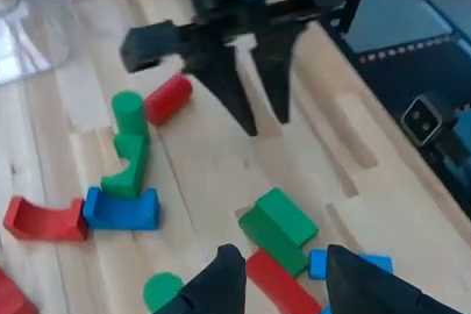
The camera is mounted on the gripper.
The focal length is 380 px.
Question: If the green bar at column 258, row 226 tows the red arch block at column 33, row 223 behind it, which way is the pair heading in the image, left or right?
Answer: right

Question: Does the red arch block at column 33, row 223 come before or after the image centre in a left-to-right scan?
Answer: before

